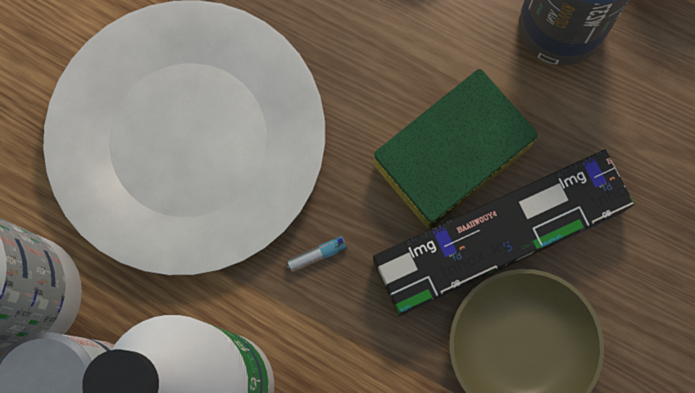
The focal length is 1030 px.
Quick one: depth of the bowl at column 526, row 336 in millimeters? Just the number. -> 735
Could you estimate how far the surface at column 547, row 155 is from the camera in millimeters? Just the number. -> 763
Distance of the sponge at column 454, row 148 from the lens in millimeters? Just the number. -> 729
I'd like the distance from the camera to the battery at column 316, row 254. Report lengths in millimeters. Just the number. -> 744
Checking: how far is the box at column 502, row 232 from my camera right now in millimeters? Just the number. -> 715
Please tell me the depth of the surface at column 315, row 98 as seen from the camera. Report lengths in millimeters. Just the number. -> 756
